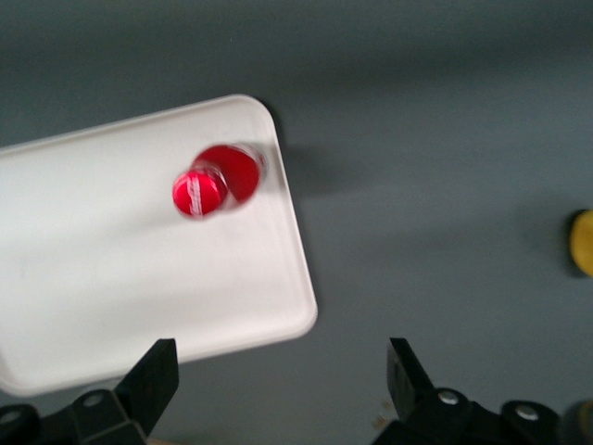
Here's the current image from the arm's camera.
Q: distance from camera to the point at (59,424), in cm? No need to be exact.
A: Close to 9 centimeters.
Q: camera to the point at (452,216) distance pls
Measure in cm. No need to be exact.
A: Estimated at 38 centimeters.
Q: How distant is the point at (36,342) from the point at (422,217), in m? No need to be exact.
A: Estimated: 0.45 meters.
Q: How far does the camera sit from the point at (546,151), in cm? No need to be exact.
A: The camera is 37 centimeters from the point at (546,151).
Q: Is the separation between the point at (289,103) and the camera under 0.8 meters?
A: Yes
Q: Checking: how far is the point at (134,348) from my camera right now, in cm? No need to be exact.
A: It's about 40 centimeters away.
